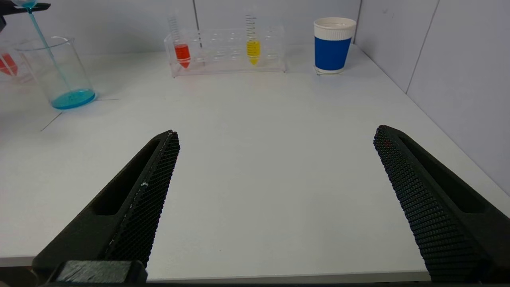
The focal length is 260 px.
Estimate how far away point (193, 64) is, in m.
0.55
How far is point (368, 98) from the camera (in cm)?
43.7
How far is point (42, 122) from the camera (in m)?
0.42
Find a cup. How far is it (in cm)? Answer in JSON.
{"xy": [335, 29], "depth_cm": 45.7}
